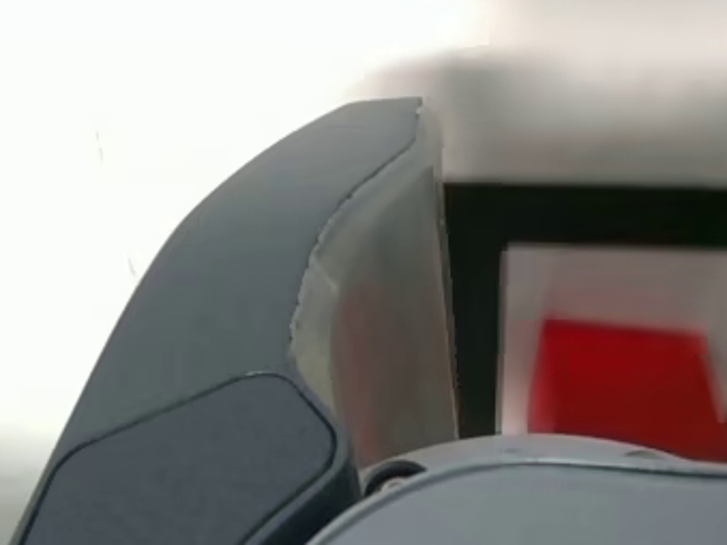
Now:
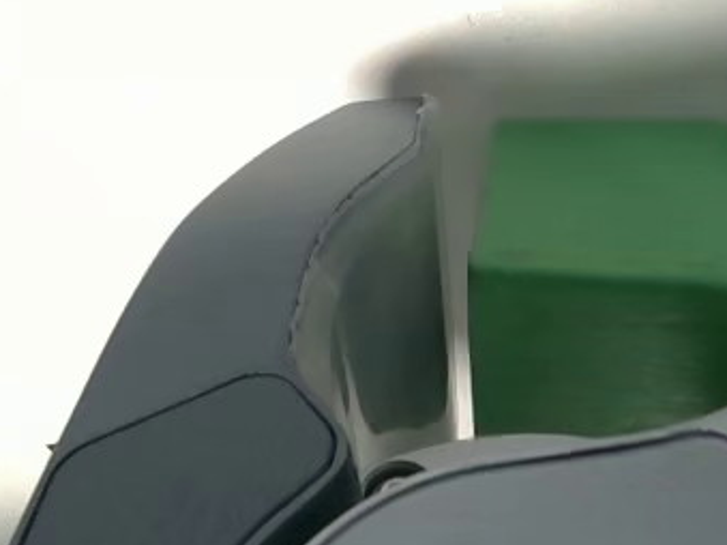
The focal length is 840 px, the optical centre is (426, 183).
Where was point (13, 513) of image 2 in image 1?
hidden
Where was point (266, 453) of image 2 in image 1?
on the gripper
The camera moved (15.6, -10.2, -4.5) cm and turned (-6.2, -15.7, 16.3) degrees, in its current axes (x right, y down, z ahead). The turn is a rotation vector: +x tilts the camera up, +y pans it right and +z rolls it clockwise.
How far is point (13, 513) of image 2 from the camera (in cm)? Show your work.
Same point in image 1: hidden, so can't triangulate
Depth by eye ≈ 25.9 cm
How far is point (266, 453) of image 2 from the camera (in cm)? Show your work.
Same point in image 1: it moves with the camera, so can't triangulate
Depth by eye ≈ 6.8 cm
